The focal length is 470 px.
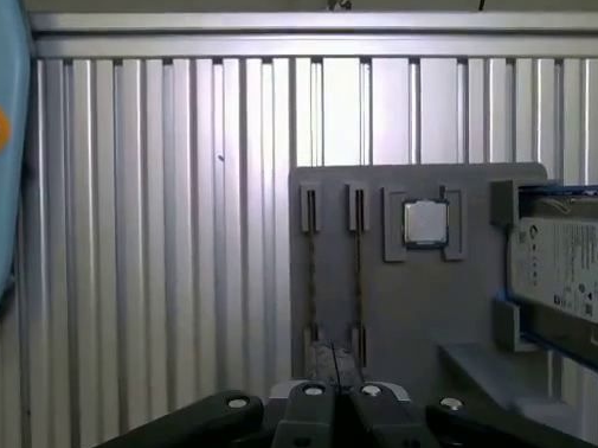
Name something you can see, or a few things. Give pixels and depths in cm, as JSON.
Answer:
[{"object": "table", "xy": [155, 229], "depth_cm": 37.4}]

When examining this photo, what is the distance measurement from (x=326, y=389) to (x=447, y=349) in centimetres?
27.7

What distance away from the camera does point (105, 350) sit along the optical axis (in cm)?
37.6

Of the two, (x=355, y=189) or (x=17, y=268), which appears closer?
(x=355, y=189)

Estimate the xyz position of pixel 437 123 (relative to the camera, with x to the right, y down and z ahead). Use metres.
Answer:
(0.111, -0.080, 0.374)

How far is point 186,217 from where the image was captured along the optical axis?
1.226ft

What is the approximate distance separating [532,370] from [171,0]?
1.064 metres

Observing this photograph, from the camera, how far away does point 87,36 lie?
367 mm

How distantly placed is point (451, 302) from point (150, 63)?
30.6 cm

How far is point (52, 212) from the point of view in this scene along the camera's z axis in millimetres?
371

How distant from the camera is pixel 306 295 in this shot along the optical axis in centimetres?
37.3

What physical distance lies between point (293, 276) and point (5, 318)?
234mm

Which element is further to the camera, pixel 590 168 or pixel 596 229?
pixel 590 168

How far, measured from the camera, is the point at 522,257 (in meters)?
0.344

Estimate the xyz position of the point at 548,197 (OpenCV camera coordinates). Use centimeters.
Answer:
(16.7, -1.8, 31.1)

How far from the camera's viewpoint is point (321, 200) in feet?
1.202

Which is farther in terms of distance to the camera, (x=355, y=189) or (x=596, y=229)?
(x=355, y=189)

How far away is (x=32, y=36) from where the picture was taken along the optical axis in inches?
14.47
